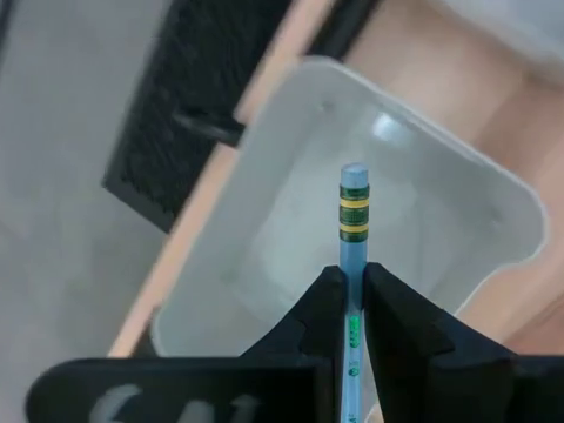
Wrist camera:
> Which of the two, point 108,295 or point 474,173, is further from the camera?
Point 108,295.
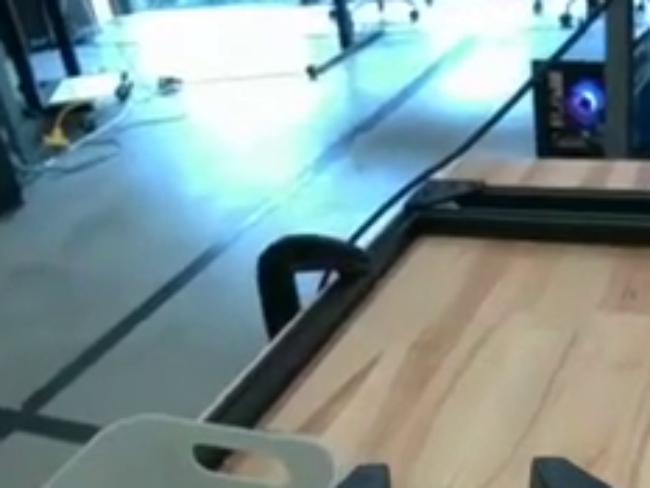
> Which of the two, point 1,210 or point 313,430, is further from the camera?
Point 1,210.
